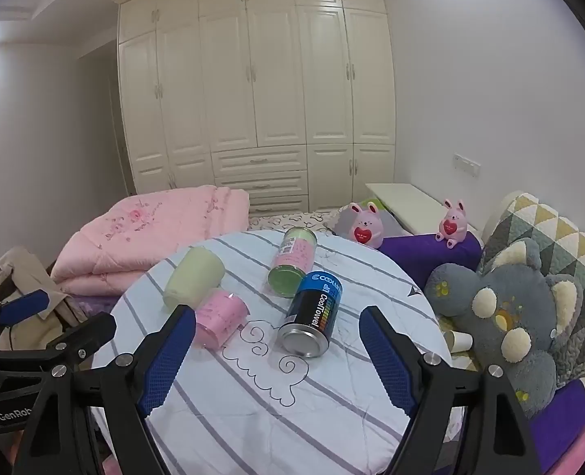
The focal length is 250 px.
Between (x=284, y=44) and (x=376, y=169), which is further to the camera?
(x=376, y=169)

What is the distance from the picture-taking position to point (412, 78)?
144.6 cm

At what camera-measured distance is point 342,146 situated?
1.989 meters

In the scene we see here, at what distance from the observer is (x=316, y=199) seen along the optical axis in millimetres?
2190

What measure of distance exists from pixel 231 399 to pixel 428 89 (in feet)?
6.156

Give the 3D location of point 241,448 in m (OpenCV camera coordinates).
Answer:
(-0.048, 0.215, 0.185)

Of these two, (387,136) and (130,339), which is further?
(387,136)

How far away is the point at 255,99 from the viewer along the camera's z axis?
1.775m

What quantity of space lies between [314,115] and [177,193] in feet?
4.013

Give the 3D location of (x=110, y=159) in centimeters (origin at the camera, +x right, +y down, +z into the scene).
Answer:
(-256.1, -114.3, 277.3)

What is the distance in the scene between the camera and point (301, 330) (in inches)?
10.86

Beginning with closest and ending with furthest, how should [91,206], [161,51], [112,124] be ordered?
[161,51] → [91,206] → [112,124]

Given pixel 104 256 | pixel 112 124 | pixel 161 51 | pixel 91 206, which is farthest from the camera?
pixel 112 124

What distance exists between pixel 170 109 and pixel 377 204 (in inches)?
70.19

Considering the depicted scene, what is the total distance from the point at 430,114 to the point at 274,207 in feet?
4.887

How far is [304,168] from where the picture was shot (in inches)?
81.24

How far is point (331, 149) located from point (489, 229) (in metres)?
1.491

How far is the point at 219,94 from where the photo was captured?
1.725 meters

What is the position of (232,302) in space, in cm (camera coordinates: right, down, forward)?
(-8.0, 8.8, 32.5)

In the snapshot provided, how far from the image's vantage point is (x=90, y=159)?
2315 millimetres

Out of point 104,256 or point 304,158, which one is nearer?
point 104,256

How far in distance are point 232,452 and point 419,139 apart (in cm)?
195.0

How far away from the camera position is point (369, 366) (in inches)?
10.81
